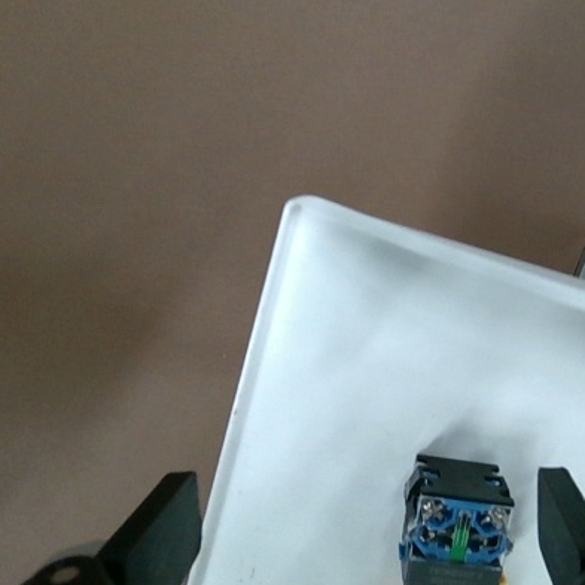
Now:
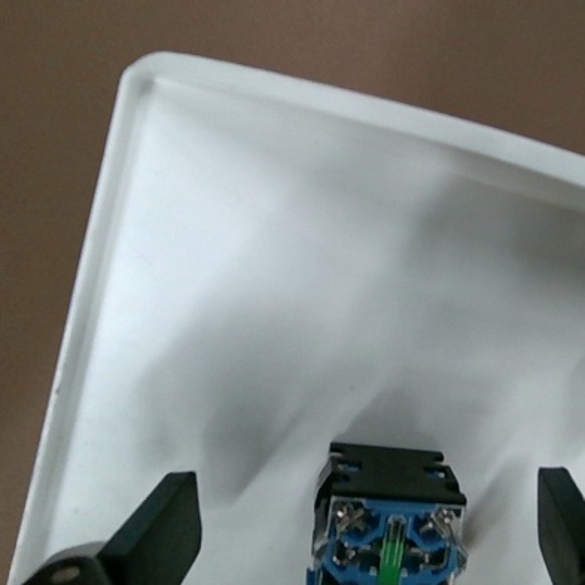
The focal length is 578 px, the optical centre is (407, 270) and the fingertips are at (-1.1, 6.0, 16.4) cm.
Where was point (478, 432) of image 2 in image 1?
[527, 452]
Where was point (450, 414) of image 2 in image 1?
[506, 438]
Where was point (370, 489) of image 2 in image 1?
[446, 491]
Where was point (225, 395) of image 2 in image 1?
[344, 418]
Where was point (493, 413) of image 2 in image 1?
[539, 438]
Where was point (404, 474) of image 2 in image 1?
[470, 481]
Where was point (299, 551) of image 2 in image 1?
[394, 531]
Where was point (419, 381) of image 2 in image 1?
[483, 414]
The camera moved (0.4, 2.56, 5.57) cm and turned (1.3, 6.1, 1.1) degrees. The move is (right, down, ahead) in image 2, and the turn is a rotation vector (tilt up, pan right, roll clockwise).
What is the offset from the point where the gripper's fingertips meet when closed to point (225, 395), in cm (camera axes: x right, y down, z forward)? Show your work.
In image 1: (344, 418)
Lens distortion: small
With the camera's turn undone = (344, 418) rotated by (-1.3, -6.1, -1.1) degrees = (283, 437)
Parallax in x = 283 − 225 = 58 px
Pixels from centre = 283 − 407 = -124 px
Depth = (focal length × move right − pixels from centre × move ahead) ÷ parallax = (578 × 0.4 − (-124) × 5.57) ÷ 58 = (231.2 − (-690.68)) ÷ 58 = 921.88 ÷ 58 = 15.9 cm
Right of the camera = (x − centre x) × depth ÷ focal length = (225 − 407) × 15.9 ÷ 578 = -5.0 cm
Down from the camera = (y − centre y) × depth ÷ focal length = (395 − 270) × 15.9 ÷ 578 = 3.4 cm
From the fingertips = (right, down, depth) − fingertips = (-5.0, 3.4, 15.9) − (-1.1, 6.0, 16.4) = (-3.9, -2.6, -0.5) cm
Between the fingers? no
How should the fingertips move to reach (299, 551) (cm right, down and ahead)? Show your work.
In image 1: (394, 531)
Lens distortion: small
With the camera's turn undone = (394, 531) rotated by (-1.3, -6.1, -1.1) degrees = (337, 550)
Parallax in x = 337 − 299 = 38 px
Pixels from centre = 337 − 407 = -70 px
Depth = (focal length × move right − pixels from centre × move ahead) ÷ parallax = (578 × 0.4 − (-70) × 5.57) ÷ 38 = (231.2 − (-389.9)) ÷ 38 = 621.1 ÷ 38 = 16.3 cm
Right of the camera = (x − centre x) × depth ÷ focal length = (299 − 407) × 16.3 ÷ 578 = -3.0 cm
Down from the camera = (y − centre y) × depth ÷ focal length = (551 − 270) × 16.3 ÷ 578 = 7.9 cm
From the fingertips = (right, down, depth) − fingertips = (-3.0, 7.9, 16.3) − (-1.1, 6.0, 16.4) = (-1.9, 1.9, -0.1) cm
Between the fingers? no
